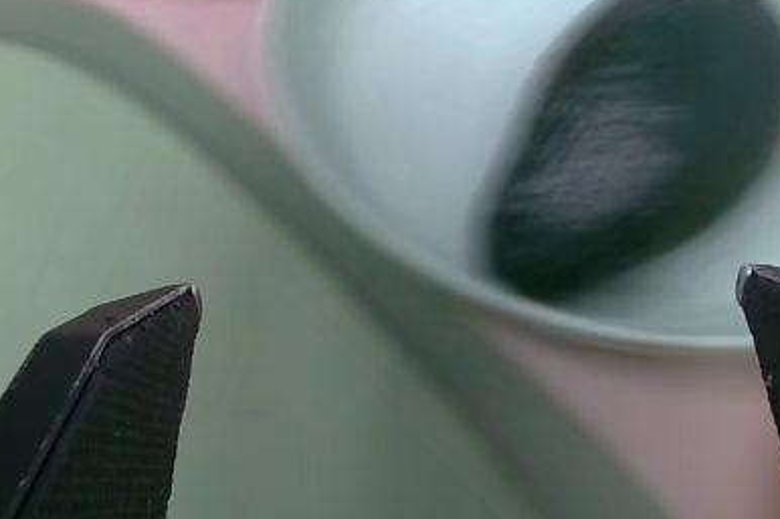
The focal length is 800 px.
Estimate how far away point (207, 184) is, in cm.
20.1
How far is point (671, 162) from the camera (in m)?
0.165
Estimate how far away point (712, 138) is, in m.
0.167
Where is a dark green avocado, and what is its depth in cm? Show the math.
Location: (657, 118)
Endpoints: (548, 63), (720, 213)
Apparent size = √((720 − 548)² + (213 − 63)²) = 228 px
Actual size ≈ 5.0 cm
Distance from the camera = focal length × actual size / apparent size = 800 × 5.0 / 228 = 17.5 cm
